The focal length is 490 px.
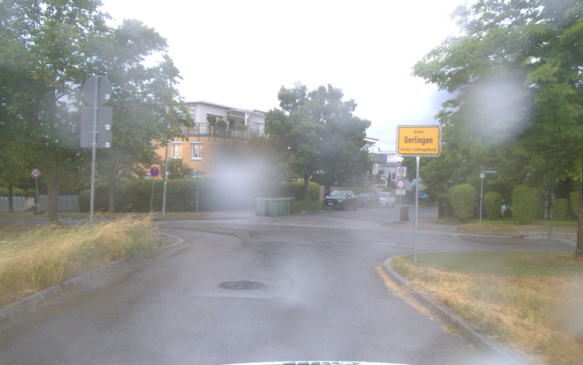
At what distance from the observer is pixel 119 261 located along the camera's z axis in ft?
30.1

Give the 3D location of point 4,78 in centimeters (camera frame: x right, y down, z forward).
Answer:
(-1099, -361, 1845)

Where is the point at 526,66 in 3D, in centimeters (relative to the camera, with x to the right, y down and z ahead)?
(538, -251, 1144)

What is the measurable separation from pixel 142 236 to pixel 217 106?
35221mm

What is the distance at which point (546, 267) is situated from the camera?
1066 cm

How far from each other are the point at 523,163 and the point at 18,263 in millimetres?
11145

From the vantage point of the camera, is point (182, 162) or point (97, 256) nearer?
point (97, 256)

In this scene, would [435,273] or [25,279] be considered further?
[435,273]

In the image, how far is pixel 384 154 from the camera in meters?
11.1

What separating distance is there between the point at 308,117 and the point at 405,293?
2866cm

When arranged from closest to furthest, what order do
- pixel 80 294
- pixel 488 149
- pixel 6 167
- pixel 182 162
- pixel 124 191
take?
pixel 80 294, pixel 488 149, pixel 6 167, pixel 124 191, pixel 182 162

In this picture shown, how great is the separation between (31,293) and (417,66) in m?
10.2

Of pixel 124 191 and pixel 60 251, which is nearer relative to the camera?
pixel 60 251

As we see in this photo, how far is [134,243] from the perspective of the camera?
9.95 m

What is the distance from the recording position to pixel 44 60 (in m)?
15.4

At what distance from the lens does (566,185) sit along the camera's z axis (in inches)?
1250

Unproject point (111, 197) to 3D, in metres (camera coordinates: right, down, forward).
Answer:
(-11.51, 1.07, 30.59)

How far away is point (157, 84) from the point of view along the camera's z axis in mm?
19073

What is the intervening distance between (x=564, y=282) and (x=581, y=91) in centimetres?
394

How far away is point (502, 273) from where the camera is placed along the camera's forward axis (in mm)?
9642

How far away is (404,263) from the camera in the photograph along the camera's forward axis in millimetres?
8790

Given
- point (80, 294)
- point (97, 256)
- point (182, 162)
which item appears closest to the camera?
point (80, 294)

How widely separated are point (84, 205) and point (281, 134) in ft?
55.4
